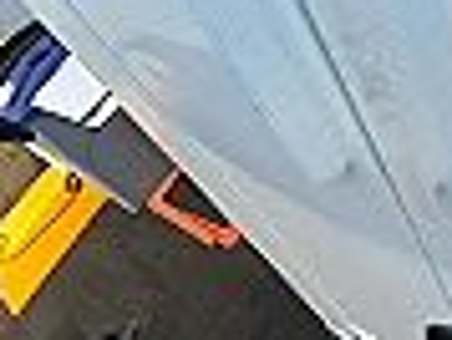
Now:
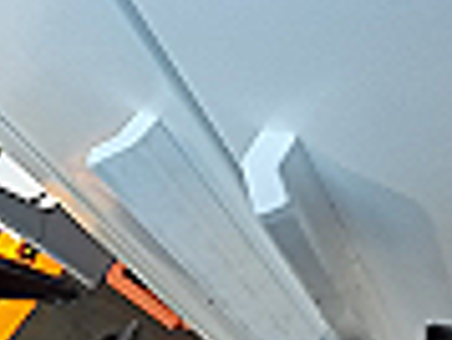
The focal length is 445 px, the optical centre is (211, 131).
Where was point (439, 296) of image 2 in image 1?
[445, 51]
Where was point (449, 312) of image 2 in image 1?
out of view
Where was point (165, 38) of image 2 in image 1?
out of view
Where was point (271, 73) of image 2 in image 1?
out of view
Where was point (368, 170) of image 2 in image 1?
out of view
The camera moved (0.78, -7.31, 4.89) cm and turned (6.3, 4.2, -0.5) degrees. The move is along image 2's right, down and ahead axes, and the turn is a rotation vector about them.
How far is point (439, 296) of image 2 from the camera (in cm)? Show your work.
Match in image 1: (445, 51)
Lens distortion: small
Corrected for the turn = (445, 51) rotated by (-6.3, -4.2, 0.5) degrees = (403, 104)
Disparity in y = 104 - 296 = -192 px
Pixels from centre = 104 - 131 = -27 px
Depth = (focal length · move down - pixels from centre · move ahead) / disparity = (445 · (-7.31) - (-27) · 4.89) / (-192) = (-3252.95 - (-132.03)) / (-192) = -3120.92 / (-192) = 16.3 cm
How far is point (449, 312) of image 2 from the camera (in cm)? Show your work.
Match in image 1: out of view, so can't triangulate
Depth by eye ≈ 16.6 cm
